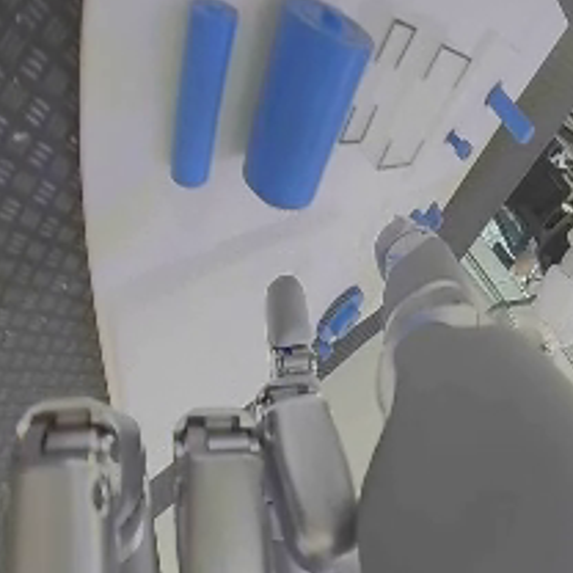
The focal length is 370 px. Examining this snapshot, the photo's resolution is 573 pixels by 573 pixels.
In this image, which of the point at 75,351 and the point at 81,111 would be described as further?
the point at 75,351

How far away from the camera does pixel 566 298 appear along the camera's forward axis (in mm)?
327

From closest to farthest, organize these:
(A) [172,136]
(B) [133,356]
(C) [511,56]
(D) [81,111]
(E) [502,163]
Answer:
(D) [81,111] → (A) [172,136] → (B) [133,356] → (C) [511,56] → (E) [502,163]

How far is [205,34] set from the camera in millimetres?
101

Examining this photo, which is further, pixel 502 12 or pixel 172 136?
pixel 502 12

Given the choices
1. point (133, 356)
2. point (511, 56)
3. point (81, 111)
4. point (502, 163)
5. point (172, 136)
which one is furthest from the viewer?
point (502, 163)

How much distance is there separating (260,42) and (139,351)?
0.144m

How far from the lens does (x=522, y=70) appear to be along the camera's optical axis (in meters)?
0.281

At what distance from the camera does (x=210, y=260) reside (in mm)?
201

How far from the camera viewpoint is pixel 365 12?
0.148m

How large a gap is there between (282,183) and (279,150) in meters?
0.012

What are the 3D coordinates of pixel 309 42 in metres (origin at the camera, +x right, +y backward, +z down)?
(0.005, -0.113, -0.063)

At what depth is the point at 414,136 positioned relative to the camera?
21.6cm

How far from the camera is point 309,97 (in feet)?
0.409

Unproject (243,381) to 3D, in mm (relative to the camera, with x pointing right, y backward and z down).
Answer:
(-42, -351, 71)

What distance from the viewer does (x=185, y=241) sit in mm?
179

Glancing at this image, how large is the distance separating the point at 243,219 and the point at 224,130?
51mm

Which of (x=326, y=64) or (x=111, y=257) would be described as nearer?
(x=326, y=64)

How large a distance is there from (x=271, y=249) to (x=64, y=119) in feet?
0.470

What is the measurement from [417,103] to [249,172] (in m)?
0.106

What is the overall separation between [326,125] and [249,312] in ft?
0.513

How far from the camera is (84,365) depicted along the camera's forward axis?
0.179 meters

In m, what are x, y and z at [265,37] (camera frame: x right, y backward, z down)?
(-0.010, -0.131, -0.074)
